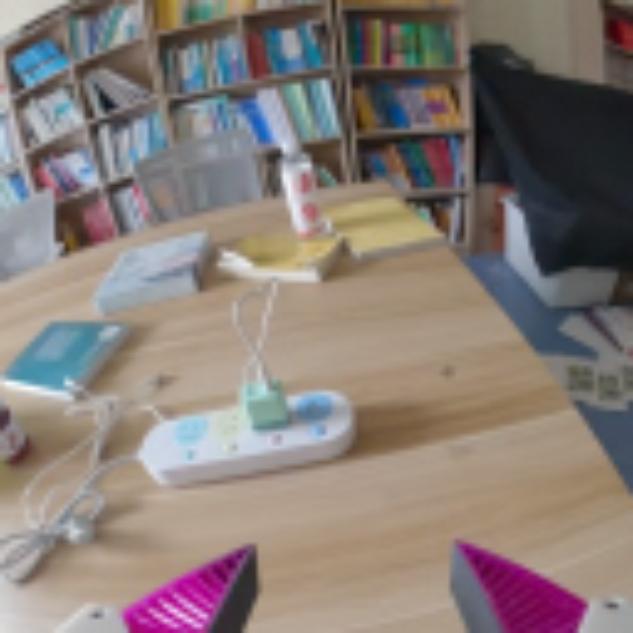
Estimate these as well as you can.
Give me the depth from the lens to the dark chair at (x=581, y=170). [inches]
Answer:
The camera is 64.5 inches from the dark chair at (x=581, y=170).
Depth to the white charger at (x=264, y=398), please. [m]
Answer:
About 0.400 metres from the camera.
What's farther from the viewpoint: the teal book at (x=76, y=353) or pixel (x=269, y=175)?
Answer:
Pixel (x=269, y=175), by depth.
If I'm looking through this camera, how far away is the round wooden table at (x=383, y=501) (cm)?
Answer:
The camera is 36.5 centimetres from the round wooden table at (x=383, y=501).
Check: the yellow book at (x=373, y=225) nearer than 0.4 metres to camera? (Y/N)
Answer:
N
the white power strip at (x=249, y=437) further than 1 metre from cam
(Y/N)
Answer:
N
